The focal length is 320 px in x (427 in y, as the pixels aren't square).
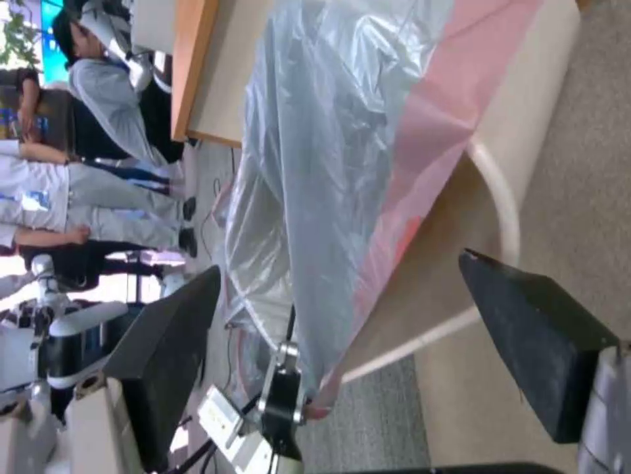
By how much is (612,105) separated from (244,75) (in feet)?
1.492

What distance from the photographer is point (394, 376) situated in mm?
665

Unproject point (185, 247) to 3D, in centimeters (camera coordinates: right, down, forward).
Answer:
(-99.4, 4.7, 238.5)

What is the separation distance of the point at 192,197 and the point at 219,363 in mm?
1075

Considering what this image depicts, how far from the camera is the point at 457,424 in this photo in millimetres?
542

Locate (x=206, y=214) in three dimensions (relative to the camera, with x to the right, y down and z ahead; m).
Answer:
(-0.739, -0.122, 2.113)

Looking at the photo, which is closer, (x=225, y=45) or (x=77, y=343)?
(x=225, y=45)

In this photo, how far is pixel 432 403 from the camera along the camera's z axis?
0.586 m

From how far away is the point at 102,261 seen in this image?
2.131 m

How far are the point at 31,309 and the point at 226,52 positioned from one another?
1743 mm

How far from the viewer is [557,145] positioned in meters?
0.432

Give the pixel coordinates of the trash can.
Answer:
(525, 112)

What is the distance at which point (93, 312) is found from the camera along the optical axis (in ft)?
6.055

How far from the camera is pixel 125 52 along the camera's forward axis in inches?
64.43

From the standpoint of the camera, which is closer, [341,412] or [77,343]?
[341,412]

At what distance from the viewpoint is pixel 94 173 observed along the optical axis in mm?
2028

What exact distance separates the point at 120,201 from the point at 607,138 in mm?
2450

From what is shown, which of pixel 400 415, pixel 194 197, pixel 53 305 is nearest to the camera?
pixel 400 415
